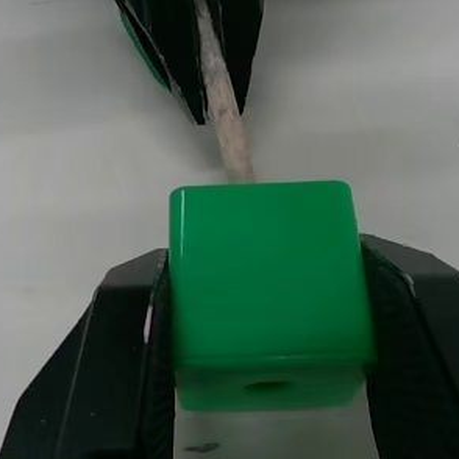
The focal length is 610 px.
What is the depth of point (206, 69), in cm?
10.9
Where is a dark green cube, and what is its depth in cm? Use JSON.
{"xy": [264, 284], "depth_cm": 8.1}
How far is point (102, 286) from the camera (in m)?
0.077
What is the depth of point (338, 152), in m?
0.123
